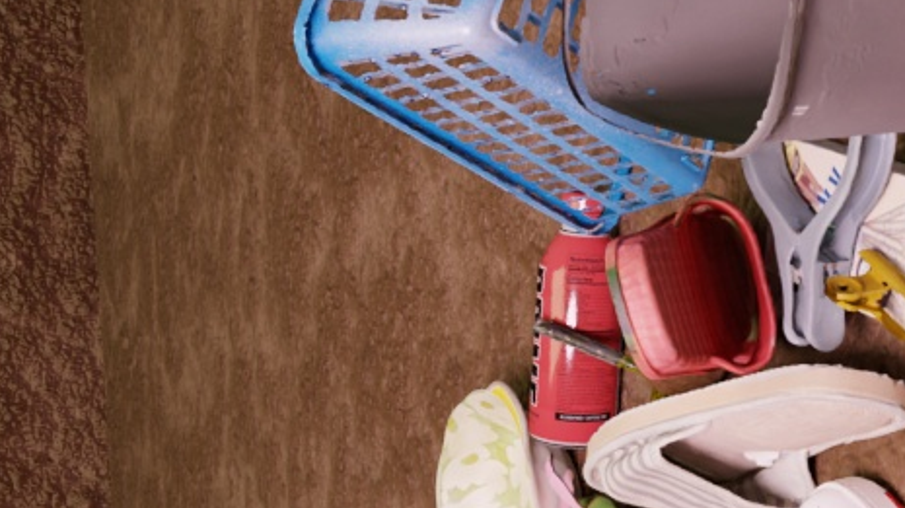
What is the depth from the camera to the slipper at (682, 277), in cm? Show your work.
Edge pixels: (695, 197), (694, 375)
Physical size across the line of sight ≈ 9.9 cm
Size in the image = √((695 − 694)² + (375 − 197)²) = 178 px
Focal length ≈ 1790 px
Distance = focal length × physical size / size in the image = 1790 × 9.9 / 178 = 99.6 cm
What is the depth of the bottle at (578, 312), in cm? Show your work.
Edge pixels: (587, 235), (571, 447)
Physical size across the line of sight ≈ 14.9 cm
Size in the image = √((587 − 571)² + (447 − 235)²) = 213 px
Distance = focal length × physical size / size in the image = 1790 × 14.9 / 213 = 125.2 cm
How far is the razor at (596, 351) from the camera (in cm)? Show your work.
Edge pixels: (532, 326), (644, 365)
Physical size across the line of sight ≈ 7.9 cm
Size in the image = √((644 − 532)² + (365 − 326)²) = 119 px
Distance = focal length × physical size / size in the image = 1790 × 7.9 / 119 = 118.8 cm
